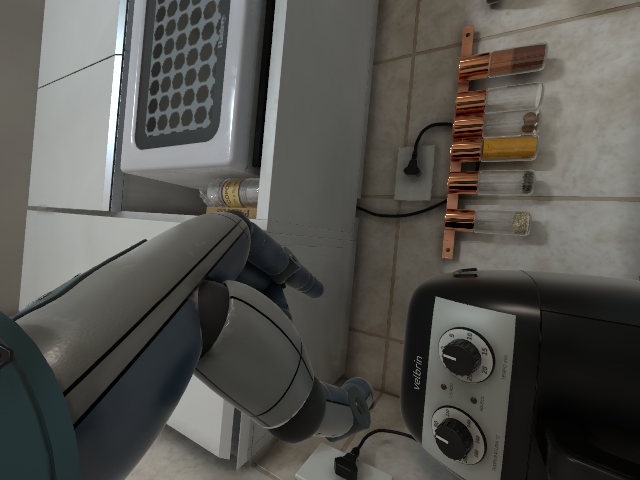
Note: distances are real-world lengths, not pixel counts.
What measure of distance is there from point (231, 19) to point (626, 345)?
615 millimetres

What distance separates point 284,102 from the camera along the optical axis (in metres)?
0.431

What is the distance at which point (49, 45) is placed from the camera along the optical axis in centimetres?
78.6

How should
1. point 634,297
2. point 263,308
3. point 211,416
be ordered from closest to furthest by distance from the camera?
point 263,308 < point 634,297 < point 211,416

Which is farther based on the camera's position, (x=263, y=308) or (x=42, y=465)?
(x=263, y=308)

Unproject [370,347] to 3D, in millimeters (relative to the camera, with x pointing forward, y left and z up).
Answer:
(708, -125, -267)

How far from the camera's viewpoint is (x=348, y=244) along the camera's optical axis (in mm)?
689

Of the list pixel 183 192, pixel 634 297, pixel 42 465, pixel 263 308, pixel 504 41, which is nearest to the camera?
pixel 42 465

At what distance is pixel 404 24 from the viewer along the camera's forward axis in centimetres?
69.8

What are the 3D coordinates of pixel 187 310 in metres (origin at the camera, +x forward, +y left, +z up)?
(0.069, 0.032, -0.017)

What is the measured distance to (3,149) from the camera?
916 mm

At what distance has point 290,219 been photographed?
0.470 m

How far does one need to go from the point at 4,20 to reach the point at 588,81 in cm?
158.3

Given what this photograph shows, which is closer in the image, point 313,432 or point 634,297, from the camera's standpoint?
point 313,432

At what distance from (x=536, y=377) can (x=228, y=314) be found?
0.373m

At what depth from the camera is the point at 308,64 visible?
478 mm

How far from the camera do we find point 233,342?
7.6cm

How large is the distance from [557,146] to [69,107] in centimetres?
110.1

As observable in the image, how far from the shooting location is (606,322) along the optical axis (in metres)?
0.286

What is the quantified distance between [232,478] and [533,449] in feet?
1.276

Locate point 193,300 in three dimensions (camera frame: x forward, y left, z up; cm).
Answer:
(7.3, 3.2, -1.5)

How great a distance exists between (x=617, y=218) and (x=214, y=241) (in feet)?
2.274

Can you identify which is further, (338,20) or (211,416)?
(338,20)
